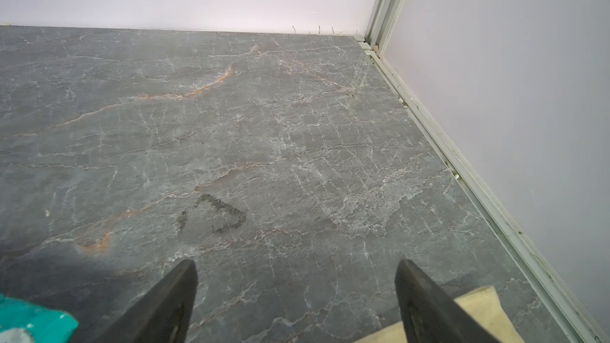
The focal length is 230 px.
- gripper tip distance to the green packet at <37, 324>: 118 millimetres
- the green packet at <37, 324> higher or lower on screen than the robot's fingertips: lower
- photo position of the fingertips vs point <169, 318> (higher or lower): higher
